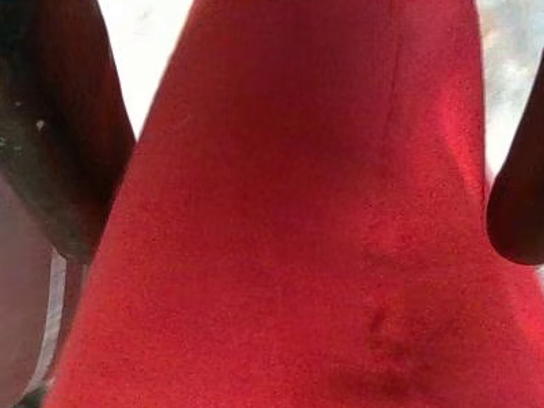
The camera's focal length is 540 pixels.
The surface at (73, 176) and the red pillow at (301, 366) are 4.0 centimeters apart.
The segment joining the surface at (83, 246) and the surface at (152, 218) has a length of 1.1 centimeters.
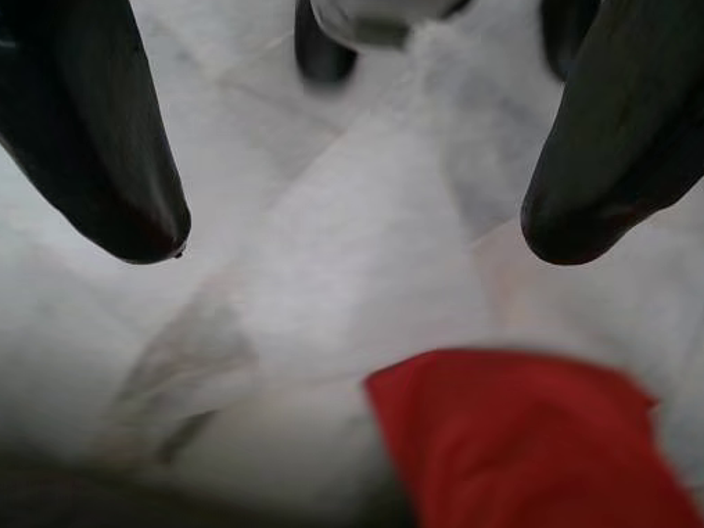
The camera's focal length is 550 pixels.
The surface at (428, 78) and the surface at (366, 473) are 53.7 centimeters apart.
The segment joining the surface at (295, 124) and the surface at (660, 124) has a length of 58.9 centimeters.
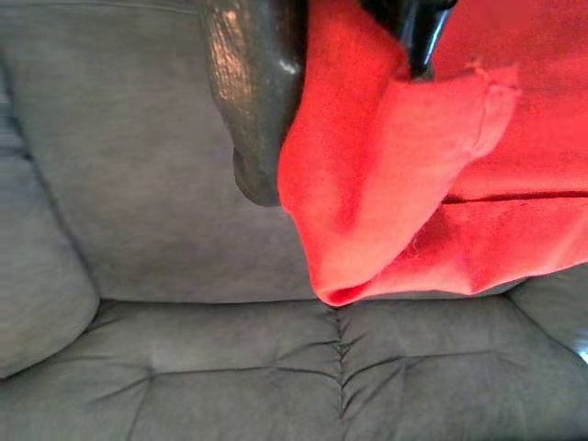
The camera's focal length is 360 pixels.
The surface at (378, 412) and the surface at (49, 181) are 73.7 centimeters apart.
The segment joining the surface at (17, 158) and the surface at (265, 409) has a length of 58.7 centimeters.
